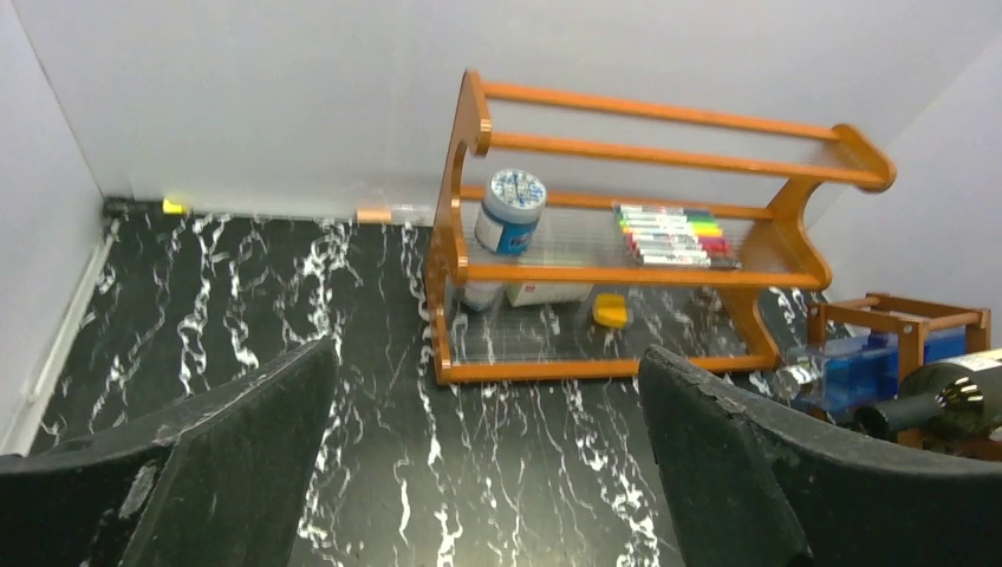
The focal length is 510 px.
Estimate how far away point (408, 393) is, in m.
0.597
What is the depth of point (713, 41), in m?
0.666
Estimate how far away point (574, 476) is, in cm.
57.9
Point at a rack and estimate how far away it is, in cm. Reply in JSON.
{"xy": [572, 254], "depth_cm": 58.9}
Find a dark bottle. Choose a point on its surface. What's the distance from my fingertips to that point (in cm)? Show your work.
Where the fingertips would meet: pixel (483, 349), depth ≈ 14.9 cm
Dark bottle: pixel (948, 404), depth ≈ 45.5 cm
Forward = object depth - fingertip depth = 45.5 - 14.9 = 30.6 cm
Right of the fingertips ≈ 41.4 cm
Down from the fingertips ≈ 8.7 cm
Distance = sqrt(forward^2 + right^2 + down^2) = sqrt(30.6^2 + 41.4^2 + 8.7^2) = 52.2 cm
